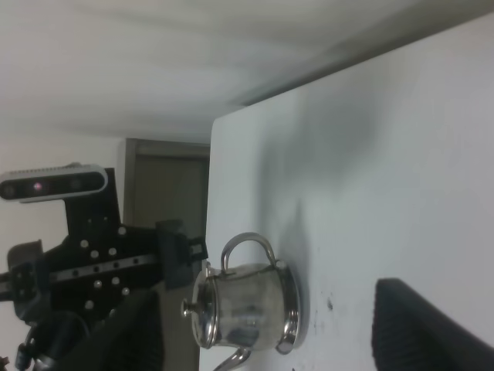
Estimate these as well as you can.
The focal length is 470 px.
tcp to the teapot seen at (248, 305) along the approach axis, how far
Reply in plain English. In the gripper's forward direction, the gap from the tips to the teapot seen at (248, 305) measures 28 centimetres.
